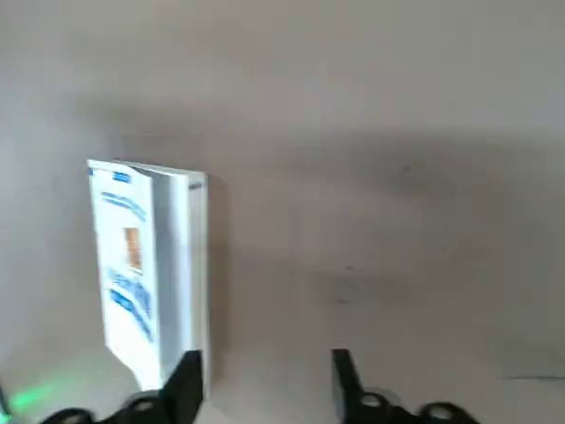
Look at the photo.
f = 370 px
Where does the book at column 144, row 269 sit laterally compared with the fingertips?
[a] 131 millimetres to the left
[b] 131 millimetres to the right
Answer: a
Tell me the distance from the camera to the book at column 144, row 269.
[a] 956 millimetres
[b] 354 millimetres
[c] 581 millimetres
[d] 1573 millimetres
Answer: b
